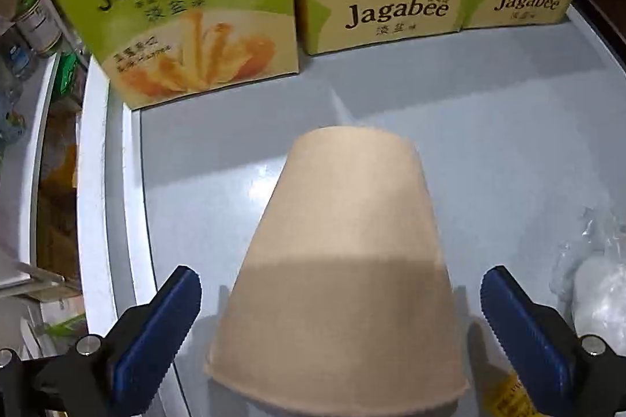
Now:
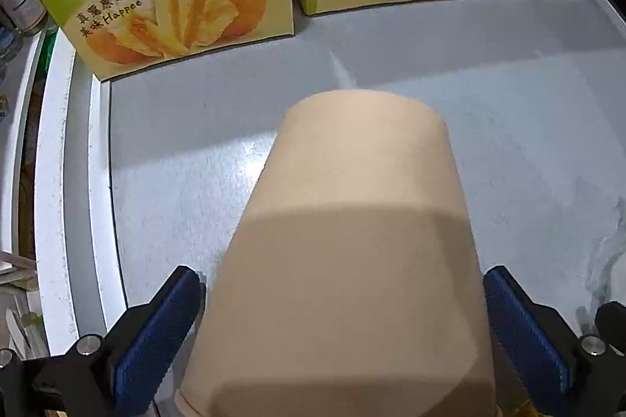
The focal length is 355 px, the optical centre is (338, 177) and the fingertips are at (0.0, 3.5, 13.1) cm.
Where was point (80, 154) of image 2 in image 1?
[116, 173]
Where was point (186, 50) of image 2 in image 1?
[207, 86]
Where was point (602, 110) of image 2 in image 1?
[573, 129]
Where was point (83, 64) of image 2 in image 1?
[116, 95]
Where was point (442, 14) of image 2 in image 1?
[428, 50]
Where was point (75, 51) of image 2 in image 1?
[109, 83]
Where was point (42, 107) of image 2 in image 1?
[81, 131]
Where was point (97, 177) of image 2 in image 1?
[131, 193]
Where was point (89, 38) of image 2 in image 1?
[124, 75]
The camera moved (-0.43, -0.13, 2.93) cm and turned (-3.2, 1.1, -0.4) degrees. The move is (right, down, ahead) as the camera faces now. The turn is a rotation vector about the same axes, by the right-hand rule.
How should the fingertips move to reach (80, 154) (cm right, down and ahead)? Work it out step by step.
Same point in image 1: (116, 173)
Lens distortion: too large to triangulate
Depth ≈ 12.4 cm
Right of the camera ≈ -11.2 cm
Down from the camera ≈ -1.0 cm
Offset = (right, down, depth) - fingertips = (-11.2, -1.0, 12.4) - (0.0, 3.5, 13.1) = (-11.2, -4.5, -0.7) cm
Would closing now pinch that exact spot? no
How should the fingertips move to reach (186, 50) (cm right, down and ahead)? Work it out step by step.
Same point in image 1: (207, 86)
Lens distortion: too large to triangulate
Depth ≈ 14.4 cm
Right of the camera ≈ -6.9 cm
Down from the camera ≈ -5.8 cm
Offset = (right, down, depth) - fingertips = (-6.9, -5.8, 14.4) - (0.0, 3.5, 13.1) = (-6.9, -9.3, 1.3) cm
Would closing now pinch that exact spot? no
